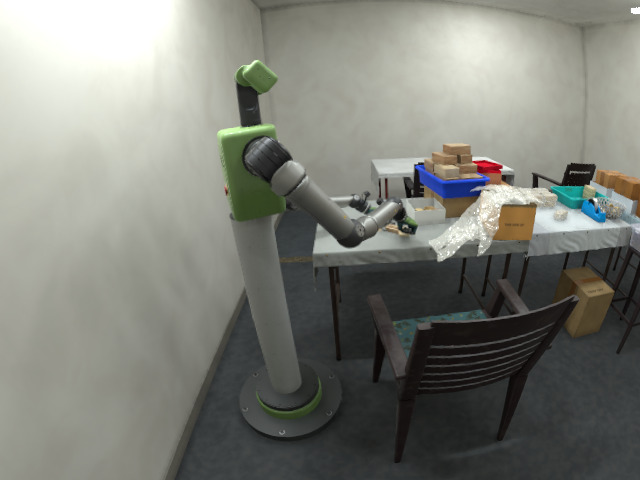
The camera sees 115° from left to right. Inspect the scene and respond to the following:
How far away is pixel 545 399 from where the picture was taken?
1.24 meters

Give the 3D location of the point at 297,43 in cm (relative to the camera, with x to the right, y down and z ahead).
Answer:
(-27.3, -238.3, 336.9)

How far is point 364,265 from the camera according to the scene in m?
2.77

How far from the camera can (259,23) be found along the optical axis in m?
3.18

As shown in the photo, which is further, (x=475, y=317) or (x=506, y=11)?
(x=506, y=11)

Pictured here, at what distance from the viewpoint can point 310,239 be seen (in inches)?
132.87

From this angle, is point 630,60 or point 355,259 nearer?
point 355,259

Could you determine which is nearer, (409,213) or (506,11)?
(409,213)

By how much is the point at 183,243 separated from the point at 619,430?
2.50 meters

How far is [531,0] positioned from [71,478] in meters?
5.12

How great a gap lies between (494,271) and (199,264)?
7.475 ft

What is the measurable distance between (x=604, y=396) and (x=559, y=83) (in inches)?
163.64

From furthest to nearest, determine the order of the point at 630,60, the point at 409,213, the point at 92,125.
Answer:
the point at 630,60 → the point at 409,213 → the point at 92,125

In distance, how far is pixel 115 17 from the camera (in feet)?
2.87

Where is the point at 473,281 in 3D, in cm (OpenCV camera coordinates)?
(122.7, 33.2, 234.1)

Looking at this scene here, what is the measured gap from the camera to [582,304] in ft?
4.88

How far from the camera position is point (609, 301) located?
56.46 inches

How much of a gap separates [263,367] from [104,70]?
5.443 ft

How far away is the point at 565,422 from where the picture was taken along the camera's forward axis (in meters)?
1.07

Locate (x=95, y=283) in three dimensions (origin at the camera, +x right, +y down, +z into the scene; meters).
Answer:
(-0.755, 0.146, 0.885)

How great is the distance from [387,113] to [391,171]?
4.446 ft

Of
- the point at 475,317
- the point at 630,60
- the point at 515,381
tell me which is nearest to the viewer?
the point at 515,381

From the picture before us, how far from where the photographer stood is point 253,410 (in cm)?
142.5
